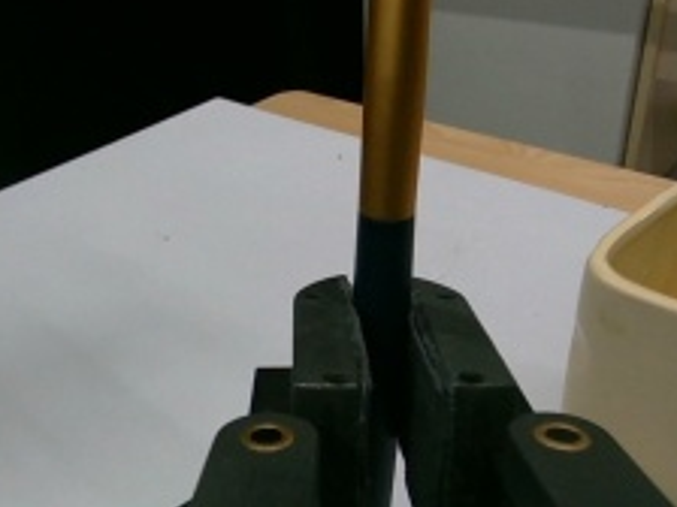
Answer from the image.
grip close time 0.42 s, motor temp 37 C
Where along the depth axis is the black-and-gold pen @ <388, 158>, counting from the camera? (Unit: m) Answer in a sentence. -> The distance between the lens and the black-and-gold pen @ <388, 158> is 0.083 m.
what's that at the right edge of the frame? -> It's a cream-coloured container with a rounded rim, only partly in view.
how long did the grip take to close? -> 0.42 s
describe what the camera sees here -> A dark gripper is holding an upright gold and dark stick-like object over a white surface, with a wood-coloured edge behind it and a cream container on the right.
